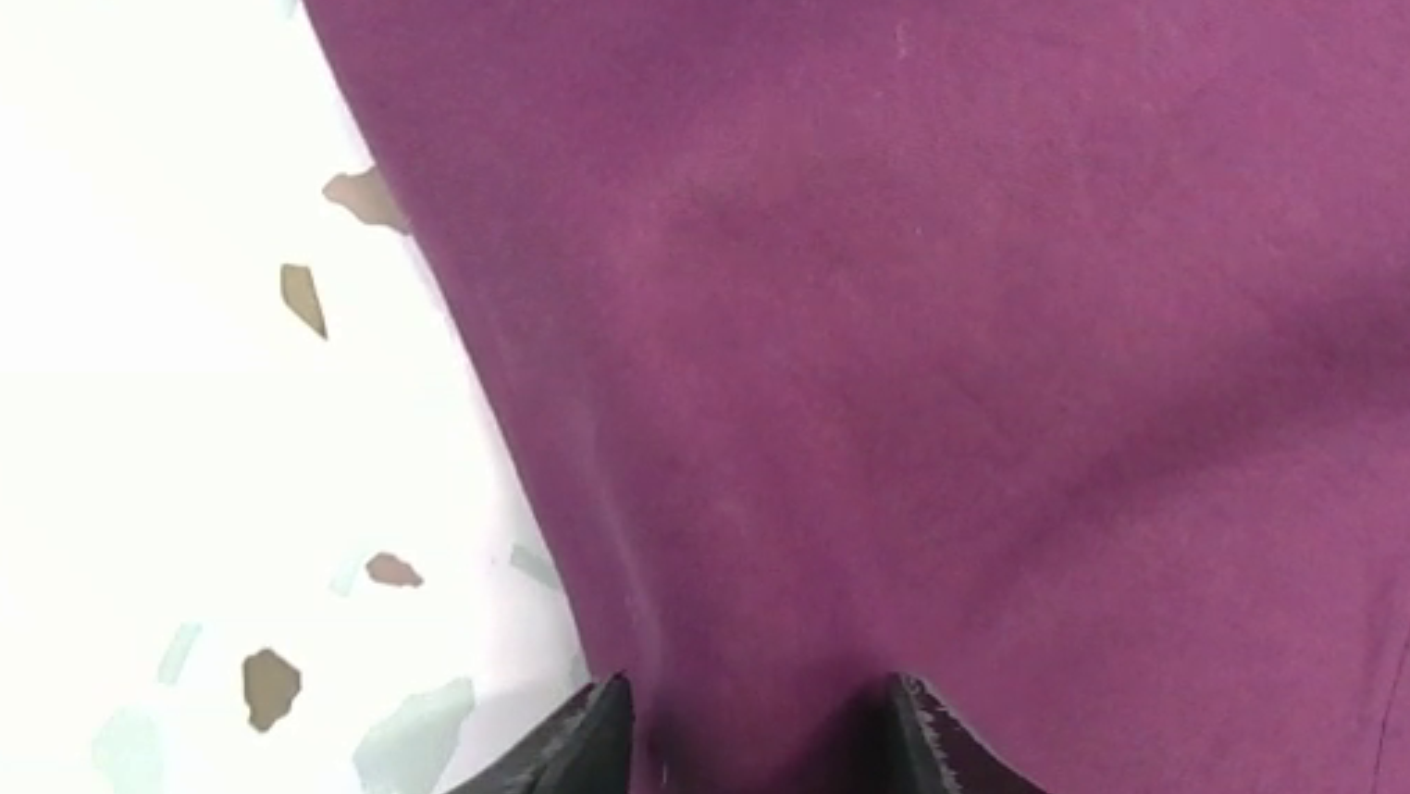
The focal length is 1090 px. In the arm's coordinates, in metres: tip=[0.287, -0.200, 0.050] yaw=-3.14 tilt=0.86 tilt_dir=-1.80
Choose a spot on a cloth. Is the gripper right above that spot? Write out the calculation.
Cloth: pixel (1089, 284)
Where the gripper would land: (738, 675)
Error right in the picture ≈ 0.058 m
Error up in the picture ≈ 0.062 m
Picture right, in the arm's axes = (cos(yaw), sin(yaw)) = (cos(-3.14), sin(-3.14)) = (-1.000, -0.002)
Picture up, in the arm's axes = (-sin(yaw), cos(yaw)) = (0.002, -1.000)
Move = error right × picture right + error up × picture up = 0.058 × (-1.000, -0.002) + 0.062 × (0.002, -1.000) = (-0.058, -0.062) m
Goal = tip + move = (0.287, -0.200) + (-0.058, -0.062) = (0.229, -0.262) m
Length of the move = √((-0.058)² + (-0.062)²) = 0.085 m
Lined up (within 0.02 m)? 0.085 ≥ 0.02, so no
